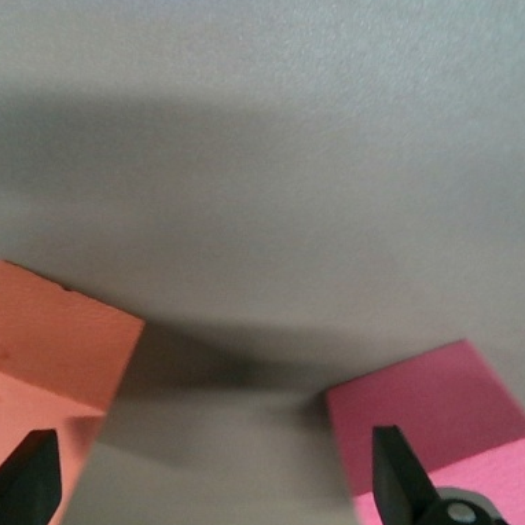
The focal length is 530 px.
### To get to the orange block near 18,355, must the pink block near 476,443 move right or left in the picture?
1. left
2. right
1

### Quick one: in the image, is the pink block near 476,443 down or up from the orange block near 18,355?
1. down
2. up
1

